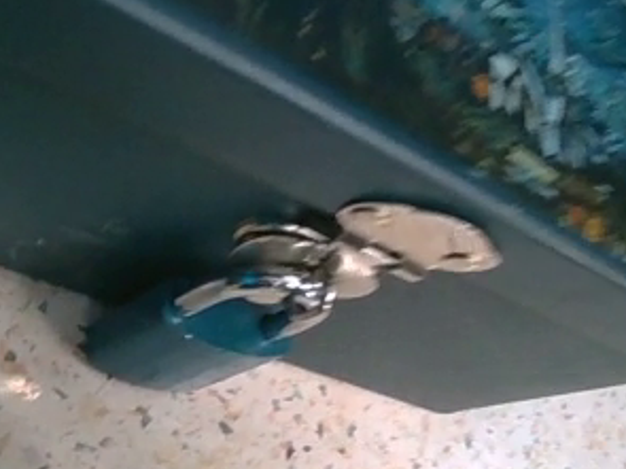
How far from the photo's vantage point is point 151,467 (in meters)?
0.138

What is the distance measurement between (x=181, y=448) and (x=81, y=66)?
0.085m

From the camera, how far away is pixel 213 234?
0.111 metres

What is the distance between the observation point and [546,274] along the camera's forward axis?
0.109 m

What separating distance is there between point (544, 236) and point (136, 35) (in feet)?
0.180

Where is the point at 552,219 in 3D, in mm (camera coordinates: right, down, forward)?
(29, -2, 102)

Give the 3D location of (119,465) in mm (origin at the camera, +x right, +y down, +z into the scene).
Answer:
(-32, 39, 135)

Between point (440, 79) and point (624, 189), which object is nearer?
point (440, 79)

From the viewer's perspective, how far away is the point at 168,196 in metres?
0.103

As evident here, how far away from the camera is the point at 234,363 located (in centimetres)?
12.9

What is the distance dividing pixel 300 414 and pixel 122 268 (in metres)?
0.056

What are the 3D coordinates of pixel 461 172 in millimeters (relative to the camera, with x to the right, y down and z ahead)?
(16, -7, 93)

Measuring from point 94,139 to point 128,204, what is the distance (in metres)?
0.015

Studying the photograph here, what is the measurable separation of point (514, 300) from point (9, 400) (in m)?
0.078

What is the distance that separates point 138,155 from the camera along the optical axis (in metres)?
0.095

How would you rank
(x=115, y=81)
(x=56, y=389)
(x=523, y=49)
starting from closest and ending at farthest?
(x=115, y=81), (x=523, y=49), (x=56, y=389)

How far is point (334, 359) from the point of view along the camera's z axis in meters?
0.159

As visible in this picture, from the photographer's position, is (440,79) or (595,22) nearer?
(440,79)

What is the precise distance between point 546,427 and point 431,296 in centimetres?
10.6

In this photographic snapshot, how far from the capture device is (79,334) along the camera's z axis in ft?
0.449

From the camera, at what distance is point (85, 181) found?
4.00 inches

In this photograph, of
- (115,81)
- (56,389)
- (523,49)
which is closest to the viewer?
(115,81)

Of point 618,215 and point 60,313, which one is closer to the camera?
point 618,215
